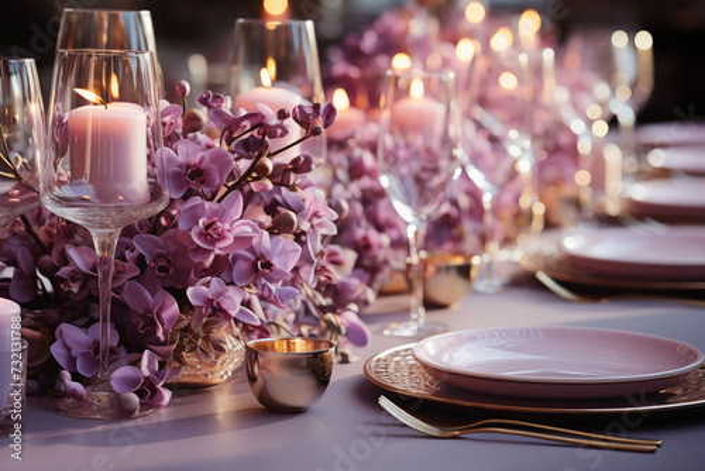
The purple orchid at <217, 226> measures 55 millimeters across.
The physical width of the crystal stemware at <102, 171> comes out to 76 millimeters.
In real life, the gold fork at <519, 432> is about 180 millimeters long.
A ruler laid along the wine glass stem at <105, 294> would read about 101 millimeters.
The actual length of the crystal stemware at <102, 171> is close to 238 millimeters.
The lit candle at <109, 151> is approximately 50 millimeters in width.
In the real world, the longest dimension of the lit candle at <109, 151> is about 72 millimeters.
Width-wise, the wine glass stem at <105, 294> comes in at 8 millimeters.
